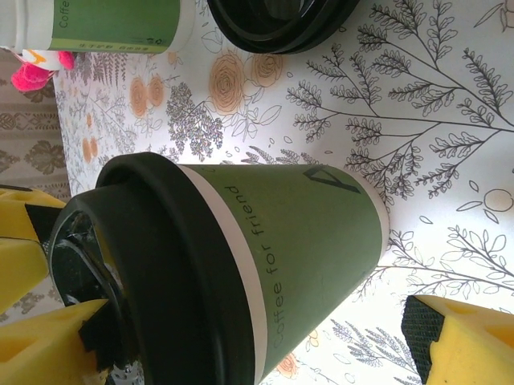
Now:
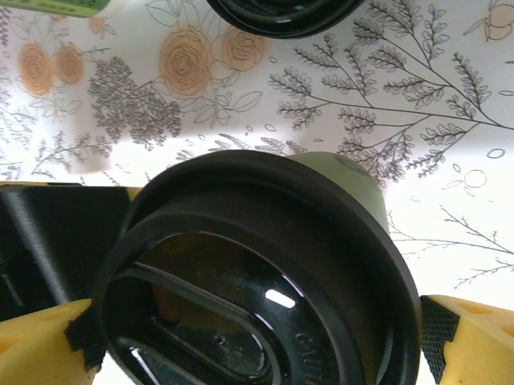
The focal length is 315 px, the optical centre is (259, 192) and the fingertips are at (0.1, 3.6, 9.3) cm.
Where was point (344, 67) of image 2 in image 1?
[350, 76]
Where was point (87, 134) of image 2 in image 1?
[164, 146]
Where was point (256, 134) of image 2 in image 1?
[277, 146]
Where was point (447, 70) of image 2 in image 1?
[457, 70]
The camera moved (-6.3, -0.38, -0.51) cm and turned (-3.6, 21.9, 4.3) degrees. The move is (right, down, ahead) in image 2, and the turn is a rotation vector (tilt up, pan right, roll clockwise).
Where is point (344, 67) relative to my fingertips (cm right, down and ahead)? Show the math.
In image 1: (350, 76)
Lens distortion: small
Corrected for the turn = (350, 76) rotated by (3.6, -21.9, -4.3) degrees = (218, 55)
Shift in x = 218 - 344 = -126 px
Pixels from centre = 218 - 259 = -41 px
Depth = (focal length · move right - pixels from centre · move ahead) / shift = (315 · (-6.3) - (-41) · (-0.51)) / (-126) = (-1984.5 - 20.91) / (-126) = -2005.41 / (-126) = 15.9 cm
Right of the camera = (x - centre x) · depth / focal length = (344 - 259) · 15.9 / 315 = 4.3 cm
Down from the camera = (y - centre y) · depth / focal length = (67 - 192) · 15.9 / 315 = -6.3 cm
Offset = (right, down, depth) - fingertips = (4.3, -6.3, 15.9) - (0.1, 3.6, 9.3) = (4.2, -9.9, 6.6) cm
Between the fingers? no
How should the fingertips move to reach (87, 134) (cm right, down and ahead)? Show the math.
In image 1: (164, 146)
Lens distortion: small
Corrected for the turn = (164, 146) rotated by (3.6, -21.9, -4.3) degrees = (-1, 127)
Shift in x = -1 - 87 = -88 px
Pixels from centre = -1 - 259 = -260 px
Depth = (focal length · move right - pixels from centre · move ahead) / shift = (315 · (-6.3) - (-260) · (-0.51)) / (-88) = (-1984.5 - 132.6) / (-88) = -2117.1 / (-88) = 24.1 cm
Right of the camera ≈ -13.4 cm
Down from the camera ≈ -4.5 cm
Offset = (right, down, depth) - fingertips = (-13.4, -4.5, 24.1) - (0.1, 3.6, 9.3) = (-13.5, -8.1, 14.8) cm
Between the fingers? no
